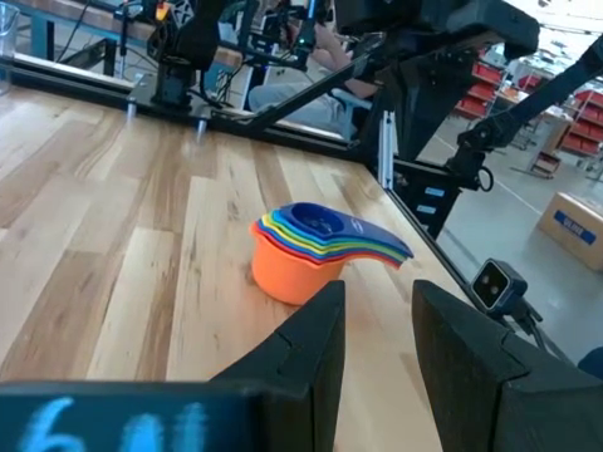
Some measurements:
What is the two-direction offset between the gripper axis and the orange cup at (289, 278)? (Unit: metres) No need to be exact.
0.06 to the left / 0.10 down

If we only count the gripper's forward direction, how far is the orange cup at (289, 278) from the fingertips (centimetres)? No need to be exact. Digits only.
21

